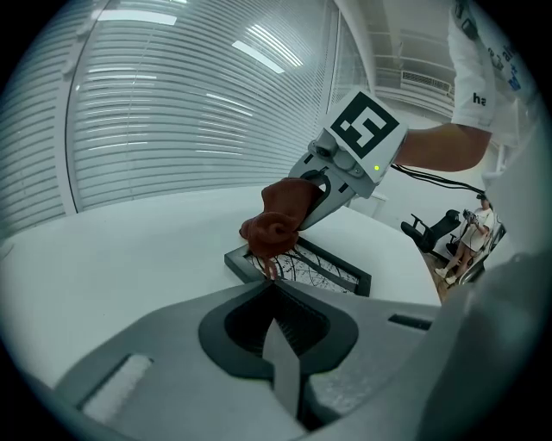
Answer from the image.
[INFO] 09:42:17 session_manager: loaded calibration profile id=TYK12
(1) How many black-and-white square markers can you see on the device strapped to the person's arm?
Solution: One marker
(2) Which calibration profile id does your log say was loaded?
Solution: The loaded calibration profile id was TYK12.
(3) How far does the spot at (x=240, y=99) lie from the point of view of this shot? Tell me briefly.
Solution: Maybe 12.6 in.
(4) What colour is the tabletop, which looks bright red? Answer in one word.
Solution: White
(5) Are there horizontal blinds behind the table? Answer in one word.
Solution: Yes
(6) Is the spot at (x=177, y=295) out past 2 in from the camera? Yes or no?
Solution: yes
